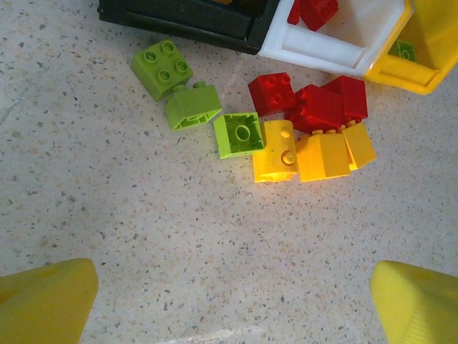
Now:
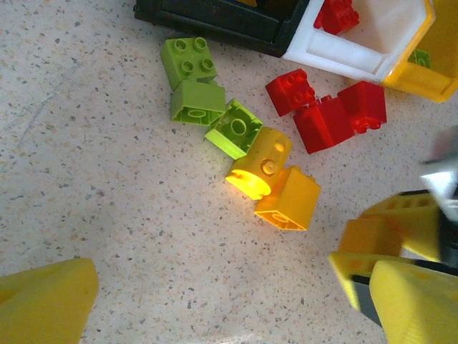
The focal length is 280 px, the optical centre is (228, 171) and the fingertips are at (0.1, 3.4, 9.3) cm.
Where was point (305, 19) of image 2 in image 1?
[278, 16]
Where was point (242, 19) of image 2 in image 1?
[213, 17]
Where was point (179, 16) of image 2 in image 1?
[147, 17]
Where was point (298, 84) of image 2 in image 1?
[281, 85]
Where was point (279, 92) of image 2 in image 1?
[260, 92]
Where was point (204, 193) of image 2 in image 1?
[179, 195]
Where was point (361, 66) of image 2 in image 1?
[340, 61]
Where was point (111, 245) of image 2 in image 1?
[83, 250]
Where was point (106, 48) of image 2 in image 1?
[73, 51]
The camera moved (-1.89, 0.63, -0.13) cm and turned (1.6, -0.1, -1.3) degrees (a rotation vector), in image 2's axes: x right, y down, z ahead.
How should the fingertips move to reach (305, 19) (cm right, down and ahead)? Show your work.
Match in image 1: (278, 16)
Lens distortion: small
Without the rotation = (278, 16) rotated by (-1.6, 0.1, 1.3) degrees = (281, 27)
Shift in x = 281 − 305 = -24 px
Pixels from centre = 281 − 228 = 53 px
Depth = (focal length × move right − pixels from centre × move ahead) ÷ shift = (280 × (-1.89) − 53 × (-0.13)) ÷ (-24) = (-529.2 − (-6.89)) ÷ (-24) = -522.31 ÷ (-24) = 21.8 cm
Right of the camera ≈ 6.0 cm
Down from the camera ≈ -12.0 cm
Offset = (right, down, depth) − fingertips = (6.0, -12.0, 21.8) − (0.1, 3.4, 9.3) = (5.9, -15.4, 12.5) cm
Is that point where the fingertips would close? no
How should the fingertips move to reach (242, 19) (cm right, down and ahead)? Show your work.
Match in image 1: (213, 17)
Lens distortion: small
Without the rotation = (213, 17) rotated by (-1.6, 0.1, 1.3) degrees = (217, 27)
Shift in x = 217 − 242 = -25 px
Pixels from centre = 217 − 228 = -11 px
Depth = (focal length × move right − pixels from centre × move ahead) ÷ shift = (280 × (-1.89) − (-11) × (-0.13)) ÷ (-25) = (-529.2 − 1.43) ÷ (-25) = -530.63 ÷ (-25) = 21.2 cm
Right of the camera = (x − centre x) × depth ÷ focal length = (242 − 228) × 21.2 ÷ 280 = 1.1 cm
Down from the camera = (y − centre y) × depth ÷ focal length = (19 − 171) × 21.2 ÷ 280 = -11.5 cm
Offset = (right, down, depth) − fingertips = (1.1, -11.5, 21.2) − (0.1, 3.4, 9.3) = (1.0, -14.9, 11.9) cm
Is that point where the fingertips would close? no
